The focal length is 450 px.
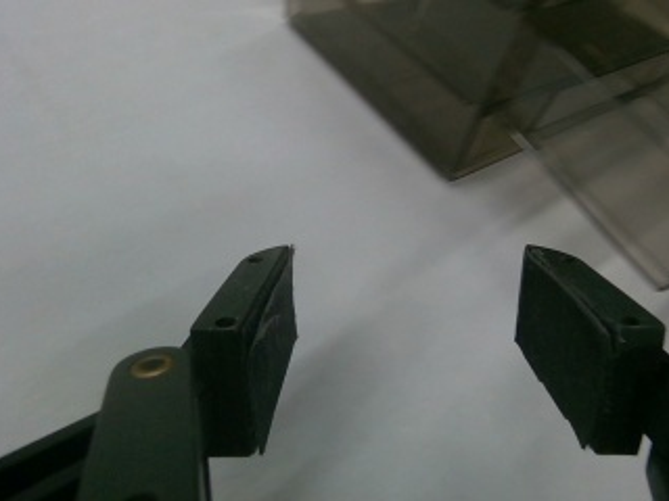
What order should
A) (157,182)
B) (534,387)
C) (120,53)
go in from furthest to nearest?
(120,53) → (157,182) → (534,387)

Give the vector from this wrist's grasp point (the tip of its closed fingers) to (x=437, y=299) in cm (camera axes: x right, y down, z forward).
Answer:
(1.7, 1.0, 3.8)

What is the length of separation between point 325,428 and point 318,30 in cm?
17.7

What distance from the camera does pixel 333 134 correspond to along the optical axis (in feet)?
0.63

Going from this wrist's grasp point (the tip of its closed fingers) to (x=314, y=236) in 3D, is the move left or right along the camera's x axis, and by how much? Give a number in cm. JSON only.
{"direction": "left", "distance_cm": 2.4}

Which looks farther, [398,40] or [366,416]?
[398,40]

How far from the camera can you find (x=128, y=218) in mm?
151

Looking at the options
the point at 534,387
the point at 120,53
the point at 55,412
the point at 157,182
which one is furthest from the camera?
the point at 120,53

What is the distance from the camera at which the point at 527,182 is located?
193mm

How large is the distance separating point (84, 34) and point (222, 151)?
95 millimetres

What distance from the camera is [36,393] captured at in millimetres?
117

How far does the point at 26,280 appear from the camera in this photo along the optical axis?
134 mm

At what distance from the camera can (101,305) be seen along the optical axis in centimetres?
13.3

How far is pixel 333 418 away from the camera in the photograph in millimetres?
122

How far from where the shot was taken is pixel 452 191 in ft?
0.60

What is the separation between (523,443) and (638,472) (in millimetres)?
34

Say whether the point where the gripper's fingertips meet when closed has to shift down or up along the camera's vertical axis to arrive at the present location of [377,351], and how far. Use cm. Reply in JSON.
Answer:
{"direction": "down", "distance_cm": 2.4}

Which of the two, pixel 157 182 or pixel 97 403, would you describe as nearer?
pixel 97 403

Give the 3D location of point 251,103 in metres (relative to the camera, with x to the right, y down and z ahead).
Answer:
(-0.035, -0.063, 0.196)

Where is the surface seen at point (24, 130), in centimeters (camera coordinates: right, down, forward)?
(-11.1, -4.3, 16.8)

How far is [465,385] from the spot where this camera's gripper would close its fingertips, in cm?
4.6

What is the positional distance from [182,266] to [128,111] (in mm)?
78

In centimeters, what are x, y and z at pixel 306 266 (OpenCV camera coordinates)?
(-0.9, 0.5, 15.0)

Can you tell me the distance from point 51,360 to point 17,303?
2.1 cm

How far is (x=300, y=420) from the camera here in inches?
4.76

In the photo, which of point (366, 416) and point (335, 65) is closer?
point (366, 416)

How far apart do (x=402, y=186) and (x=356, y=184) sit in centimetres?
1.9
